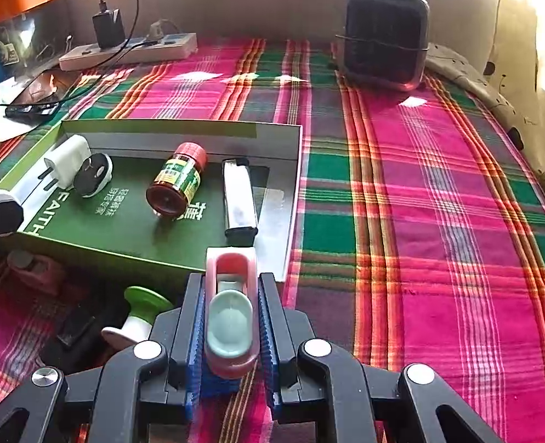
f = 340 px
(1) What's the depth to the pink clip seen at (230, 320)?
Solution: around 10.4 cm
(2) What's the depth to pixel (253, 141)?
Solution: around 27.9 cm
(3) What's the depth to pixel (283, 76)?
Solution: around 41.8 cm
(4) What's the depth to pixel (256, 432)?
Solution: around 14.5 cm
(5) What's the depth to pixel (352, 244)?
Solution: around 22.9 cm
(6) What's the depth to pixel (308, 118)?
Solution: around 34.5 cm
